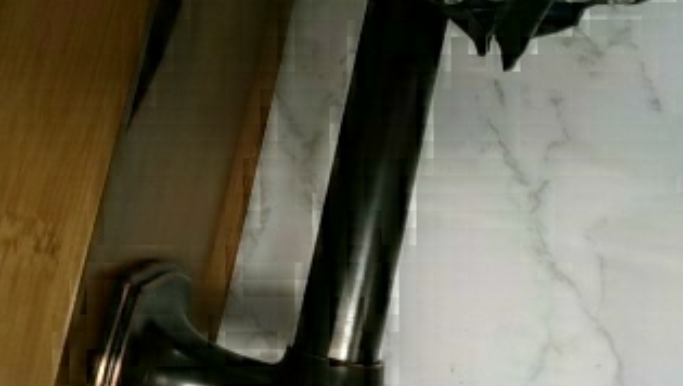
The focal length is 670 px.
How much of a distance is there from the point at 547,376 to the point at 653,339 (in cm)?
3.8

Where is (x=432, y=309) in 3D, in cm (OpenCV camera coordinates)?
(3.1, 4.0, 23.0)

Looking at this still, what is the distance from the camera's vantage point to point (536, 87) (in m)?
0.234

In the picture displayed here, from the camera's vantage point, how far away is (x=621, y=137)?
0.231 meters

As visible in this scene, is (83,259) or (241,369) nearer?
(83,259)

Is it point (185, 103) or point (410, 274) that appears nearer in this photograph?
point (185, 103)

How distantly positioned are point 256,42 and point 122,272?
10.2cm

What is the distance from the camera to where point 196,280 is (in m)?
0.202

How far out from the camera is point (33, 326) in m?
0.116

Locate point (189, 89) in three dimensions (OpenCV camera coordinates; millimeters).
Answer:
(-35, -24, 157)

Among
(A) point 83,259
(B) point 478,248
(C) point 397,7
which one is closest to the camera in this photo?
(A) point 83,259

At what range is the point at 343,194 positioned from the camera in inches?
6.14

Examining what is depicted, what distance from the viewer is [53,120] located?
0.388ft

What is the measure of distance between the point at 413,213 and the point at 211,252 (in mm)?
70

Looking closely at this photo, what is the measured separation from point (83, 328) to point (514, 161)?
0.157 metres

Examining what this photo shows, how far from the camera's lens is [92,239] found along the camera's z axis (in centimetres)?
11.9

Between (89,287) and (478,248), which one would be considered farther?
(478,248)

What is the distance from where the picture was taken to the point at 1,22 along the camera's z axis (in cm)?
12.0

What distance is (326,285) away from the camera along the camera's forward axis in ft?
0.508

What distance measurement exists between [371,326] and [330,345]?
10 mm

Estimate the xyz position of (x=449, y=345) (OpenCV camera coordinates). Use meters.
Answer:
(0.037, 0.052, 0.228)

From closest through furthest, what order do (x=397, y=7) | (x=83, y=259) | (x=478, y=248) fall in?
(x=83, y=259)
(x=397, y=7)
(x=478, y=248)

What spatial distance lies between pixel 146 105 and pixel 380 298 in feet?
0.221
